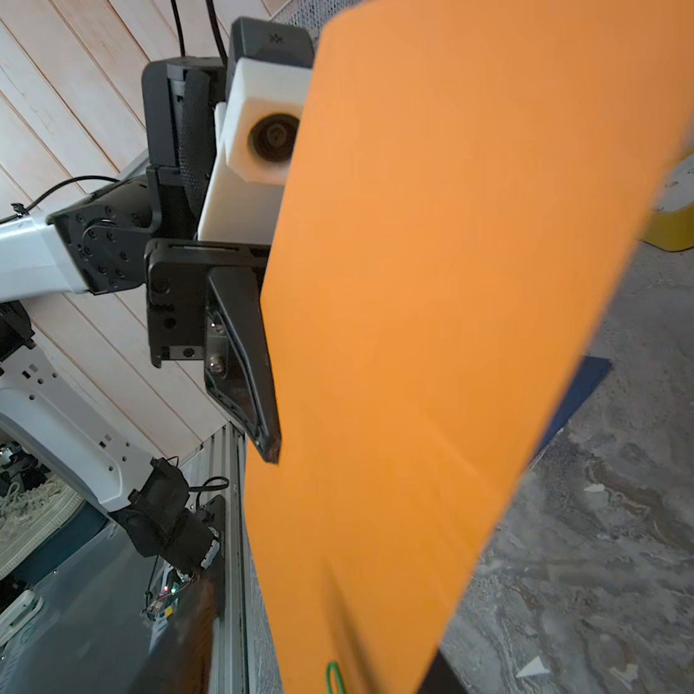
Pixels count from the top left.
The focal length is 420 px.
What left/right and up/down correction puts the orange document dead ahead of the jaws, in centimeters? A rough figure will do. Answer in JSON. Use signs: + is right and down.
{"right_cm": 2, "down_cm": -9}
